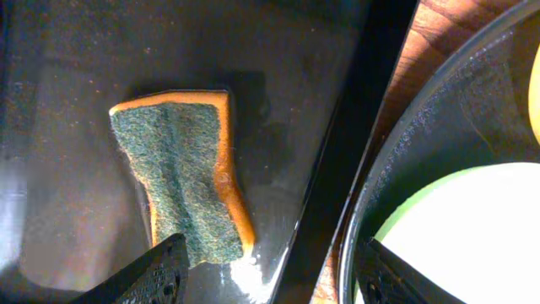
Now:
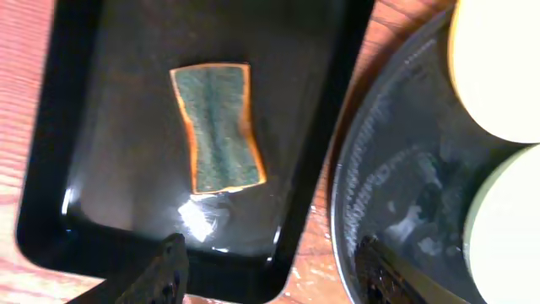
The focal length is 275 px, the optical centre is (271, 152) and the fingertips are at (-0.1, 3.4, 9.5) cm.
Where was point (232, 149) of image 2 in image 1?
[203, 219]
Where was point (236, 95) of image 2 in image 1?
[208, 144]
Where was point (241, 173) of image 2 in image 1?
[217, 249]
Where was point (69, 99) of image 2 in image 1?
out of view
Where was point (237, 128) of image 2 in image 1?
[210, 188]
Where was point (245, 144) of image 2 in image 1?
[223, 208]
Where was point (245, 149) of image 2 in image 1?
[222, 216]
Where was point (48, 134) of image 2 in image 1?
out of view
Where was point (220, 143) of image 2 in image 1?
[187, 208]
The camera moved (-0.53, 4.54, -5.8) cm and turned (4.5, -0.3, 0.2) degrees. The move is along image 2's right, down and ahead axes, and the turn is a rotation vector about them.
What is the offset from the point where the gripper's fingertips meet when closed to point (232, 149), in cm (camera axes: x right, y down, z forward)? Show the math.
Same point in image 1: (203, 219)
Lens distortion: small
With the camera's turn undone = (203, 219) rotated by (-4.5, 0.3, -0.2) degrees = (203, 243)
Disparity in y = 243 - 149 = 94 px
Pixels from centre = 243 - 152 = 91 px
Depth = (focal length * move down - pixels from centre * move ahead) / disparity = (275 * 4.54 - 91 * (-5.8)) / 94 = (1248.5 - (-527.8)) / 94 = 1776.3 / 94 = 18.9 cm
Right of the camera = (x - centre x) * depth / focal length = (232 - 271) * 18.9 / 275 = -2.7 cm
Down from the camera = (y - centre y) * depth / focal length = (149 - 152) * 18.9 / 275 = -0.2 cm
From the fingertips = (right, down, depth) - fingertips = (-2.7, -0.2, 18.9) - (-0.1, 3.4, 9.5) = (-2.6, -3.6, 9.4) cm
Would closing now pinch that exact spot? no
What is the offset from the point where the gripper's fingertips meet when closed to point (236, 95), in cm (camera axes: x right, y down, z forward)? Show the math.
Same point in image 1: (208, 144)
Lens distortion: small
With the camera's turn undone = (208, 144) rotated by (-4.5, 0.3, -0.2) degrees = (209, 166)
Disparity in y = 166 - 95 = 71 px
Pixels from centre = 166 - 152 = 14 px
Depth = (focal length * move down - pixels from centre * move ahead) / disparity = (275 * 4.54 - 14 * (-5.8)) / 71 = (1248.5 - (-81.2)) / 71 = 1329.7 / 71 = 18.7 cm
Right of the camera = (x - centre x) * depth / focal length = (236 - 271) * 18.7 / 275 = -2.4 cm
Down from the camera = (y - centre y) * depth / focal length = (95 - 152) * 18.7 / 275 = -3.9 cm
From the fingertips = (right, down, depth) - fingertips = (-2.4, -3.9, 18.7) - (-0.1, 3.4, 9.5) = (-2.3, -7.3, 9.2) cm
Would closing now pinch that exact spot? no
